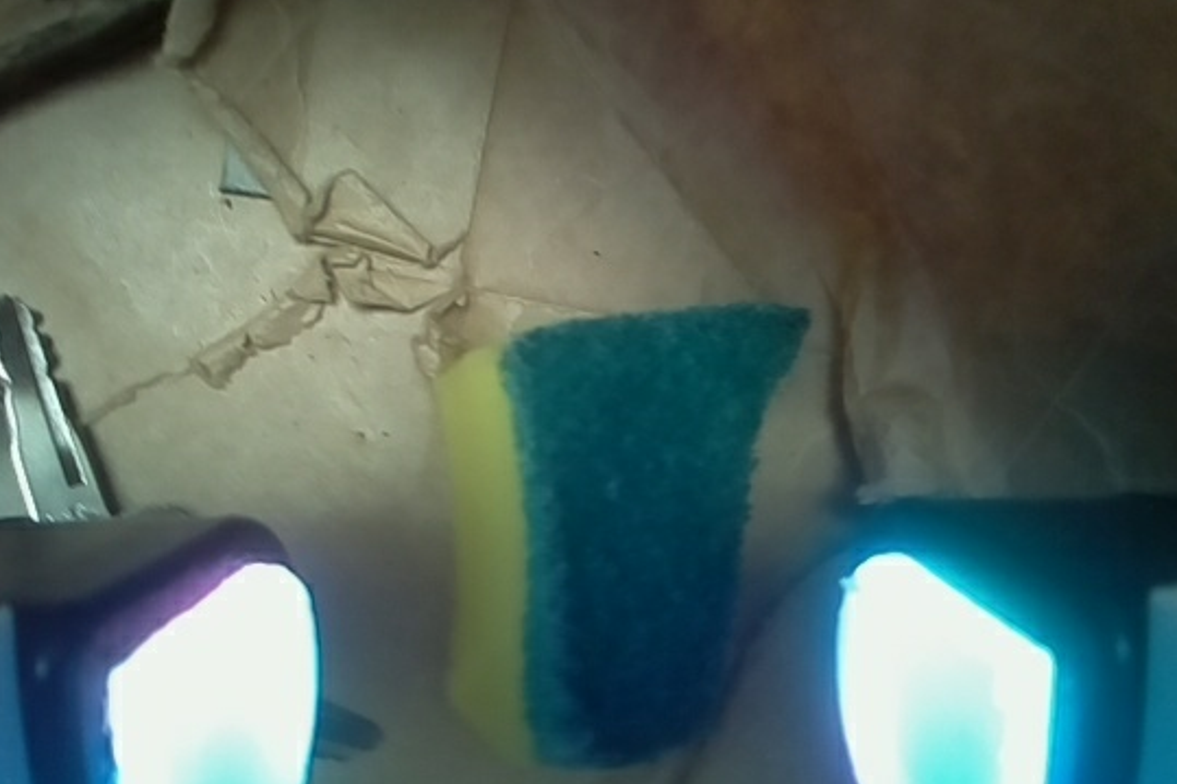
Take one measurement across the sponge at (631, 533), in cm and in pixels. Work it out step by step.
Physical size: about 5.0 cm
Edges: (622, 316), (642, 761)
Size in pixels = sqrt((642 - 622)^2 + (761 - 316)^2) = 445 px
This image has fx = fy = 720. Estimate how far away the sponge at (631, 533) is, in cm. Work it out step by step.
Distance = focal length * physical size / size in pixels = 720 * 5.0 / 445 = 8.1 cm
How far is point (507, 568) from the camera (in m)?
0.084
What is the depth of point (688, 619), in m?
0.082
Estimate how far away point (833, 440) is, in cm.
11.6
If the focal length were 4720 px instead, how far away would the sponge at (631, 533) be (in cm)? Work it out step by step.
Distance = focal length * physical size / size in pixels = 4720 * 5.0 / 445 = 53.0 cm
